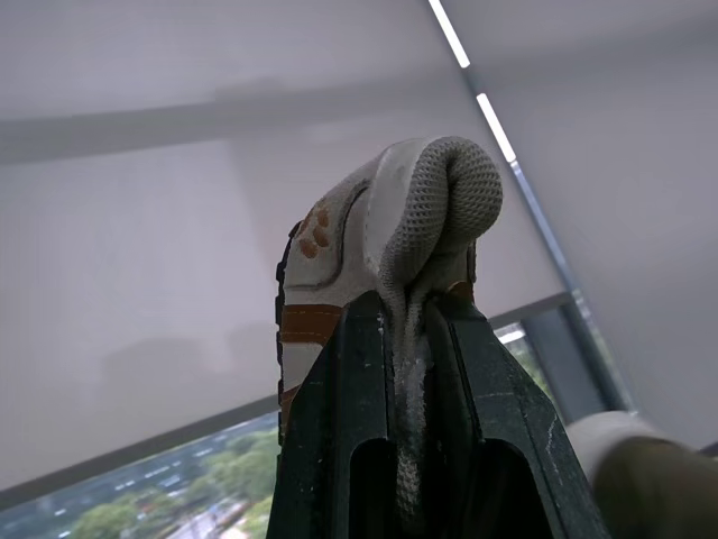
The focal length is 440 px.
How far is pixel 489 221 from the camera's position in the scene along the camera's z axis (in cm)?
9.1

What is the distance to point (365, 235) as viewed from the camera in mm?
96

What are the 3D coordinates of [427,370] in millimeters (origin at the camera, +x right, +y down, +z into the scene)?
(13, 18, 84)

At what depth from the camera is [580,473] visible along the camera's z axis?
0.06m

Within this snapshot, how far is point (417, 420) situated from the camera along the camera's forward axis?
0.254 feet

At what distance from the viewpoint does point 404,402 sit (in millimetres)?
79

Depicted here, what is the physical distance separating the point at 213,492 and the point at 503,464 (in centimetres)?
85.0

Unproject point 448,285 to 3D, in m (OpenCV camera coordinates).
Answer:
(0.019, 0.003, 0.096)

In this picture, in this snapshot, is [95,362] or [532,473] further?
[95,362]

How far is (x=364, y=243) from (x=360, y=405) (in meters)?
0.04

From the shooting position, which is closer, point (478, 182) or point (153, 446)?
point (478, 182)

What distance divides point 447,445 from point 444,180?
4.8cm

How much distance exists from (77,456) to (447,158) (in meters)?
0.84

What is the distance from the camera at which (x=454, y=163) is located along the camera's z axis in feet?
0.29

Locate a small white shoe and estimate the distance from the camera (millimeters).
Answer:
(381,213), 90 millimeters

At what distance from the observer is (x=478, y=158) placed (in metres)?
0.09

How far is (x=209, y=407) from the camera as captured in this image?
0.79 m

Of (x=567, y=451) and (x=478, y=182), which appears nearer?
(x=567, y=451)
